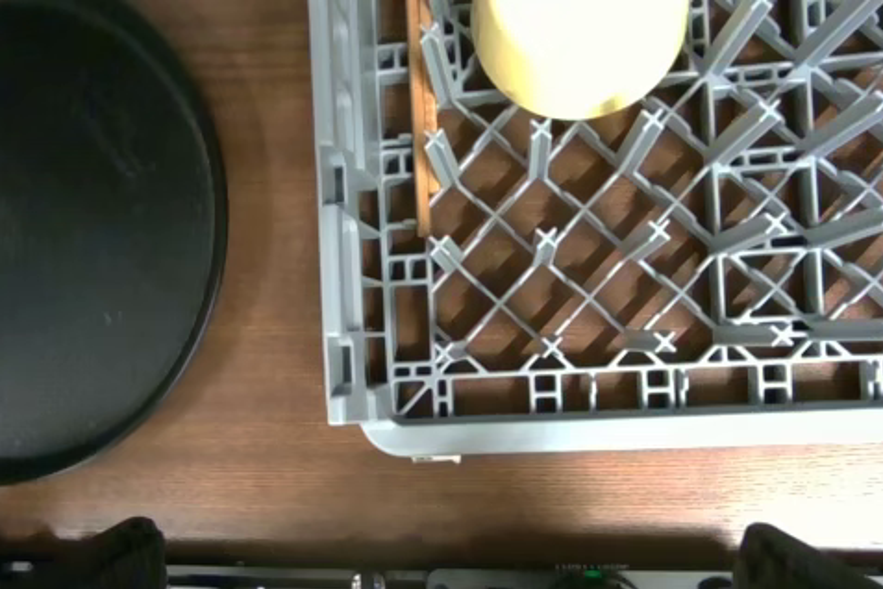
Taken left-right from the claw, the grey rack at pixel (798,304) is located eight inches right.
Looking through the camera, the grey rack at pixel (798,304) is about fourteen inches away.
